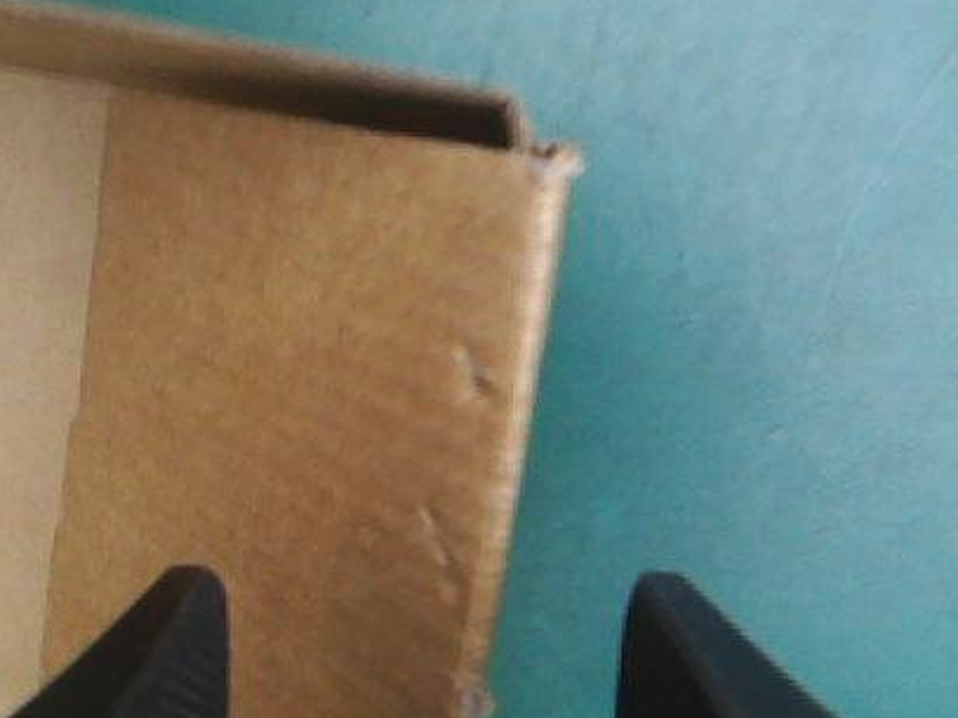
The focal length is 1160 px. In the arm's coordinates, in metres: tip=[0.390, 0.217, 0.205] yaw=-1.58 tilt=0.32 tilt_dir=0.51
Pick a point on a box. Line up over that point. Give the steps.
Box: pixel (60, 302)
Spot straight below the gripper: (437, 619)
Offset right in the image ≈ -0.093 m
Offset up in the image ≈ 0.030 m
Image right, in the arm's axes = (cos(yaw), sin(yaw)) = (cos(-1.58), sin(-1.58)) = (-0.009, -1.000)
Image up, in the arm's axes = (-sin(yaw), cos(yaw)) = (1.000, -0.009)
Move = offset right · image right + offset up · image up = -0.093 · (-0.009, -1.000) + 0.030 · (1.000, -0.009) = (0.031, 0.093) m
Goal = tip + move = (0.390, 0.217) + (0.031, 0.093) = (0.421, 0.310) m
Length of the move = √(0.031² + 0.093²) = 0.098 m
Lined up before the move (within 0.02 m)? 0.098 ≥ 0.02, so no
